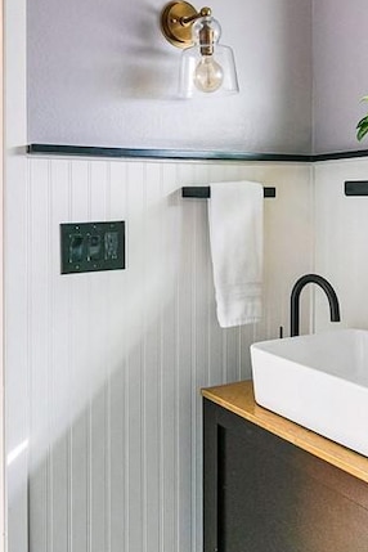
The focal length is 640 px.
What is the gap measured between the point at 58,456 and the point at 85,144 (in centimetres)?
78

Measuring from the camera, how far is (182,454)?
1.81m

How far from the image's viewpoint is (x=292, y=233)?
1.98 metres

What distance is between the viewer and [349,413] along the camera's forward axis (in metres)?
1.29

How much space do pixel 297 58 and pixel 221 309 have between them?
83cm

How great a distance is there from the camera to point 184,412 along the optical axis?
181 cm

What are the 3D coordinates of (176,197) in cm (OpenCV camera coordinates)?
(-2, -22, 173)

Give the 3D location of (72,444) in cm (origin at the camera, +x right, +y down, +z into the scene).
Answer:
(-28, 42, 162)

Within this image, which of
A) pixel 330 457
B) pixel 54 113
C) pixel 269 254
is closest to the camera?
pixel 330 457

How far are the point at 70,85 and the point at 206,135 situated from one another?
0.43 m

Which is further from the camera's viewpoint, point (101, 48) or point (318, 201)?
point (318, 201)

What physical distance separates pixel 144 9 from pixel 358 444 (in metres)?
1.18

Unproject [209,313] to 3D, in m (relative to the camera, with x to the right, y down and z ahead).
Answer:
(0.07, 0.10, 1.82)

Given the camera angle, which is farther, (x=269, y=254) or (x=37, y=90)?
(x=269, y=254)

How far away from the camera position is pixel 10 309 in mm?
1497

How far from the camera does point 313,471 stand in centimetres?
136

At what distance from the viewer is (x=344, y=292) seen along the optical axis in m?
1.94

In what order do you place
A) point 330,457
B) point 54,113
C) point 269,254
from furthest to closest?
point 269,254, point 54,113, point 330,457

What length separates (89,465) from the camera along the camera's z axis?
1.65 meters

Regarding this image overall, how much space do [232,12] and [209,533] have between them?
143 cm

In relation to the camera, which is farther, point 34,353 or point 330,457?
point 34,353

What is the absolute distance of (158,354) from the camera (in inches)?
68.7

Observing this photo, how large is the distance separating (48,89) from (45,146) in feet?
0.47
